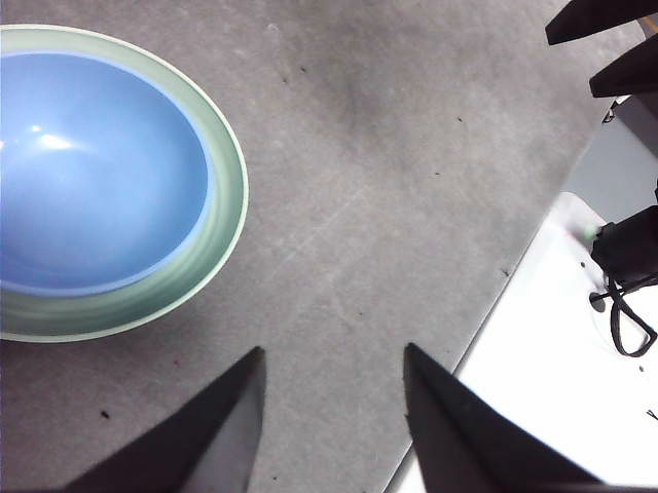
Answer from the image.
1. How far left or right should I steer the arm to line up with the blue bowl at (106,163) in millimeters?
Left by 141 mm.
2. Please estimate the fingertips' distance from the green plate at (33,318). Report lengths in millimeters.
168 mm.
3. Tell me how much farther the gripper must advance to line up with the blue bowl at (106,163). Report lengths in millimeters.
181 mm.
